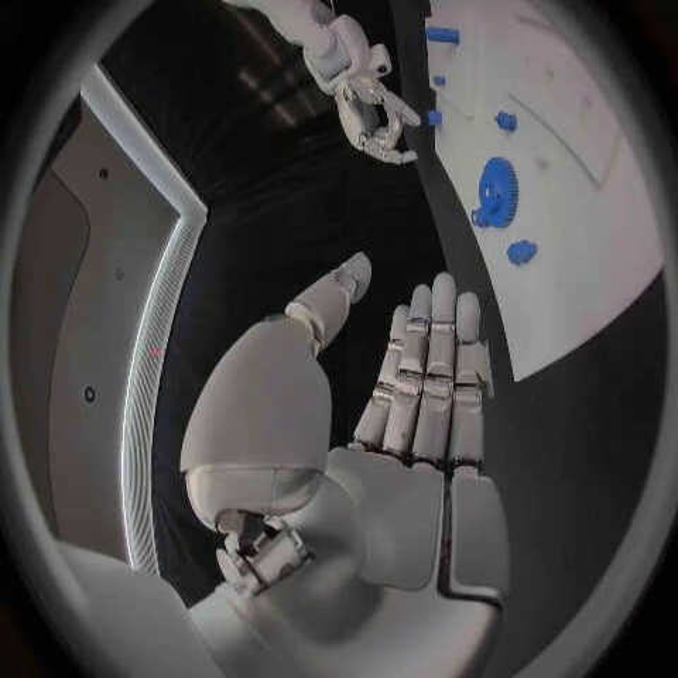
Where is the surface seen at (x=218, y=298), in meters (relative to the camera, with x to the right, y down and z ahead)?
(-0.891, -0.219, 1.197)

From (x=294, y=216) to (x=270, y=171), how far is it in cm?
82.0

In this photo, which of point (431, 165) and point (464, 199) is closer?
point (464, 199)

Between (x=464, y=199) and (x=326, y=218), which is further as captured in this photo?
(x=326, y=218)

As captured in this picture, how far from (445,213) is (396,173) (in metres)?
0.85

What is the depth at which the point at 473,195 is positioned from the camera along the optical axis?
0.21m

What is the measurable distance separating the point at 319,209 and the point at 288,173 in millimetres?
677

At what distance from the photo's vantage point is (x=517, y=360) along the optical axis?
5.98 inches

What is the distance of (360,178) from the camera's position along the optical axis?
3.522ft

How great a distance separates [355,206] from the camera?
100.8 centimetres

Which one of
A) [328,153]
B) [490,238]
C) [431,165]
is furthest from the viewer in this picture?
[328,153]

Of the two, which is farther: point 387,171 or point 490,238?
point 387,171

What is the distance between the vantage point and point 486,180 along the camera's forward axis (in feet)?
0.48

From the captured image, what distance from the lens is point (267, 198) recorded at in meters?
1.39

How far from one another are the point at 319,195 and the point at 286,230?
295 mm

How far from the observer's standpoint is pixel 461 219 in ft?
0.95

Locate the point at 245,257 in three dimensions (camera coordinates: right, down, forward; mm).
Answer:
(-699, -451, 1226)

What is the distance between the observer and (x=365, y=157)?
1129mm

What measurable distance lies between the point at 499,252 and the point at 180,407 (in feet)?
5.33

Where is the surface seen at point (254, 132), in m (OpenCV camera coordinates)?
(-0.749, -1.387, 1.180)

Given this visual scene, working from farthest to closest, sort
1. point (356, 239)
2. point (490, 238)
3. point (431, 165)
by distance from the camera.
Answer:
point (356, 239) → point (431, 165) → point (490, 238)

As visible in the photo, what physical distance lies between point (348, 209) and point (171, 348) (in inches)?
64.88

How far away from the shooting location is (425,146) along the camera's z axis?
0.40 meters
